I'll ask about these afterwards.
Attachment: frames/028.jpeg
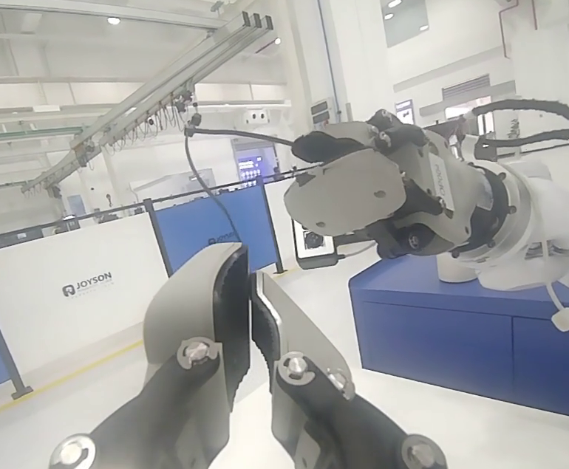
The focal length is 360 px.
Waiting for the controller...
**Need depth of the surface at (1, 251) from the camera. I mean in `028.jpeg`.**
About 2.335 metres from the camera.

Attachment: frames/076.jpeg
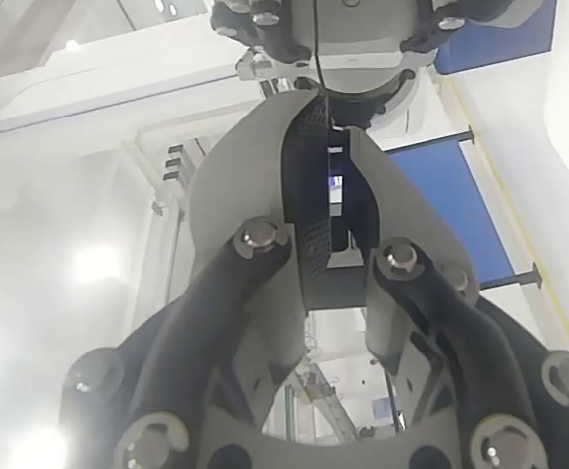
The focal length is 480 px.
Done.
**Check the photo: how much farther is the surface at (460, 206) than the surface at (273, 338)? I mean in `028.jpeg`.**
My estimate is 0.129 metres.

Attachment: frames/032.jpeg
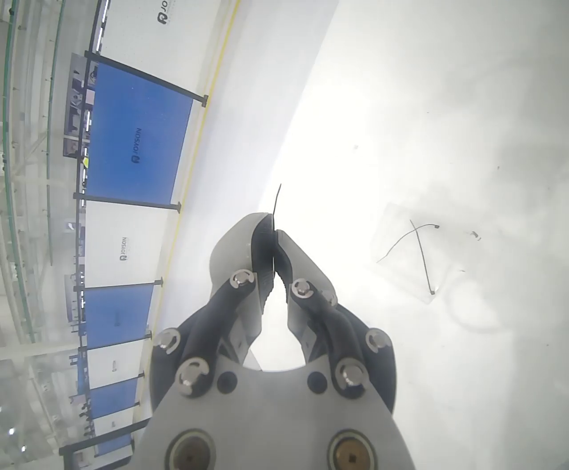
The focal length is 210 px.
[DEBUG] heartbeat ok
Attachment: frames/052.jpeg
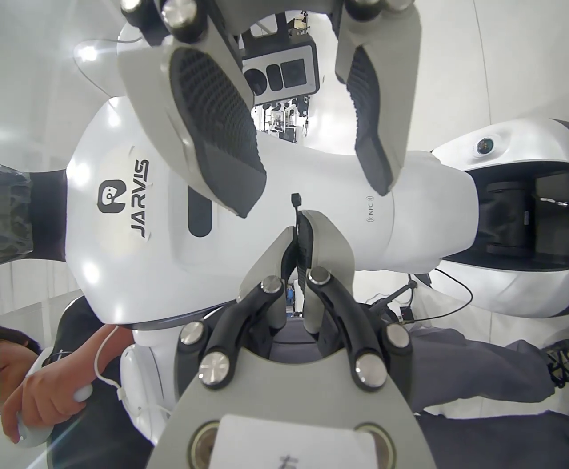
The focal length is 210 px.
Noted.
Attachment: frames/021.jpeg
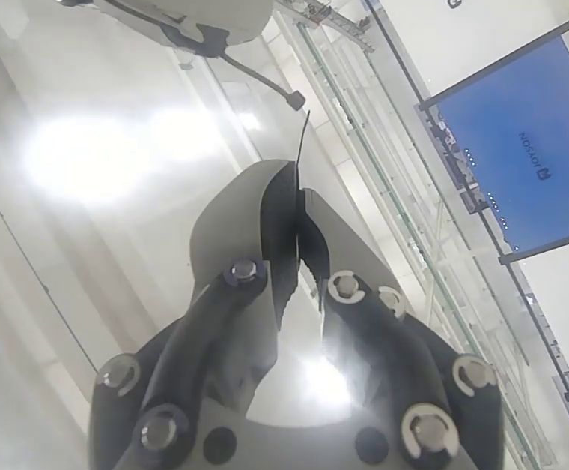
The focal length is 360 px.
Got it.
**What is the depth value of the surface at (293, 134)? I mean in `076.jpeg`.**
Maybe 0.115 metres.

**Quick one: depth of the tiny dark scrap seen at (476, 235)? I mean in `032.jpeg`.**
It's roughly 0.231 metres from the lens.

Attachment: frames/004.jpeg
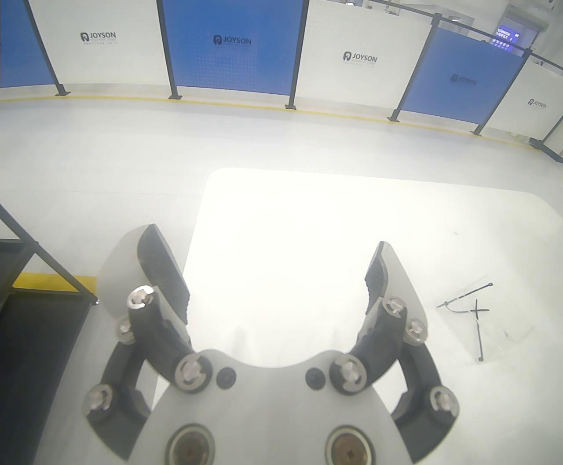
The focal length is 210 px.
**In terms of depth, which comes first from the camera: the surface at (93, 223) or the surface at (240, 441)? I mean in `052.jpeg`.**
The surface at (240, 441), I think.

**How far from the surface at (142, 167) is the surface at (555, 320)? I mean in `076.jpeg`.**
I get 4.465 metres.

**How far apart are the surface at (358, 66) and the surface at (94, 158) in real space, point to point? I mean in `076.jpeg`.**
Close to 5.952 metres.

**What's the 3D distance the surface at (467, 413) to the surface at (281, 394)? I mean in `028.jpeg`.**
They're about 0.587 metres apart.

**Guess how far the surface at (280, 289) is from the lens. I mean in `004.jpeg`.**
Maybe 0.303 metres.

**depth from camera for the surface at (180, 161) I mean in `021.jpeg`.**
Estimated at 4.623 metres.

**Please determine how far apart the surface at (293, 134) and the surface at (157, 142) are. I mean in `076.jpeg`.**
~5.614 metres

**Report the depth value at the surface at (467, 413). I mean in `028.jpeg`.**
Close to 0.537 metres.

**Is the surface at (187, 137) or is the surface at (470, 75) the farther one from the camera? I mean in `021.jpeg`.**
The surface at (187, 137) lies farther out.

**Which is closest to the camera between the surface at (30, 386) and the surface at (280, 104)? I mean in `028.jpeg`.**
Looks like the surface at (30, 386).

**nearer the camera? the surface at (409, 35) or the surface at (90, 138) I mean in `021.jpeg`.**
The surface at (409, 35) is closer to the camera.

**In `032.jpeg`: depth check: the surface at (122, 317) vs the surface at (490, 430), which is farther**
The farther one is the surface at (122, 317).

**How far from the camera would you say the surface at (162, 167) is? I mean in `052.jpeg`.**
Roughly 0.195 metres.

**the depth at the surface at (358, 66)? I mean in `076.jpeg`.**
Approximately 0.188 metres.

